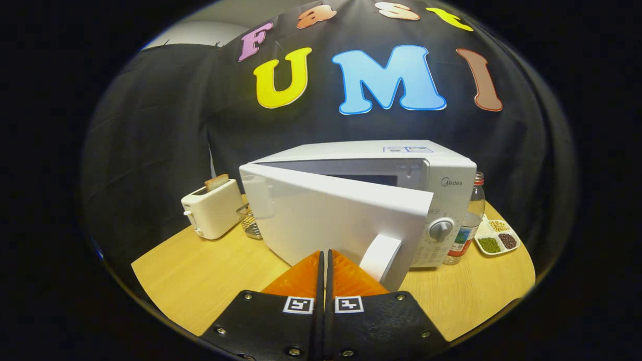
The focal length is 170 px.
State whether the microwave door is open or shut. The microwave door is partly open.
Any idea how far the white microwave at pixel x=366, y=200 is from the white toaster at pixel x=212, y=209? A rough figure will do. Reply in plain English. Around 49 centimeters.
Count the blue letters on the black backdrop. One blue letter
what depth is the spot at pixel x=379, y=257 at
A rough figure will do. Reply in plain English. 10 centimeters.
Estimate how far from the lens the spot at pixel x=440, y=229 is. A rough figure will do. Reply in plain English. 18 centimeters from the camera.
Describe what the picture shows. A gripper with orange fingertips faces a white microwave on a wooden table, with a toaster, a bottle and a divided dish nearby and colourful letters on a black backdrop behind.
